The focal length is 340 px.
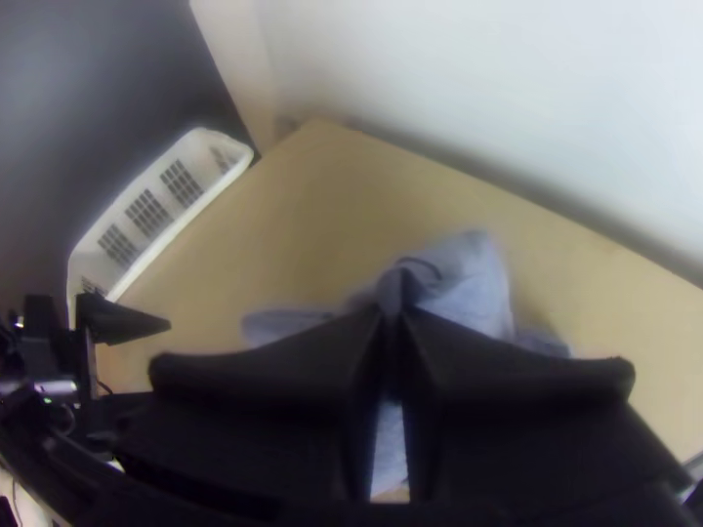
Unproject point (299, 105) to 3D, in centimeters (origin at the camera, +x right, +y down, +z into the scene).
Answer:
(-17.0, -47.3, 93.5)

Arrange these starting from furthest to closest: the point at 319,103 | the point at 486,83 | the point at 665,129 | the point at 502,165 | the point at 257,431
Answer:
1. the point at 319,103
2. the point at 502,165
3. the point at 486,83
4. the point at 665,129
5. the point at 257,431

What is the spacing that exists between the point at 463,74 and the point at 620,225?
1.225ft

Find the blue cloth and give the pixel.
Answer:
(473, 283)

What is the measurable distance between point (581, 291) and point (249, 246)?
463 millimetres

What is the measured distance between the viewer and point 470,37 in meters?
0.388

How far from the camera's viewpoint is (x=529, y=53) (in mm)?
342

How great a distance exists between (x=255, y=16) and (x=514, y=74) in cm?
74.4

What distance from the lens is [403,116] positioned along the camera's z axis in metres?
0.637

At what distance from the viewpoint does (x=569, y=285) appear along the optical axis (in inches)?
13.14

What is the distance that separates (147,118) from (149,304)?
41.75 inches

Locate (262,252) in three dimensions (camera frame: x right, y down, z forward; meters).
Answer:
(-0.133, -0.015, 0.488)

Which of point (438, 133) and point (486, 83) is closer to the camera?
point (486, 83)

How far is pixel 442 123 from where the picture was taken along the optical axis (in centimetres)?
57.3

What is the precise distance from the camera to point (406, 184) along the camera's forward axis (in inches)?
19.22

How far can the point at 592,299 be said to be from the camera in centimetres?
31.5

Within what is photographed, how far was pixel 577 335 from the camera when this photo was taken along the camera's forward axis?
0.989 ft

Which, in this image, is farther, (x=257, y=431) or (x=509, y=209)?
(x=509, y=209)
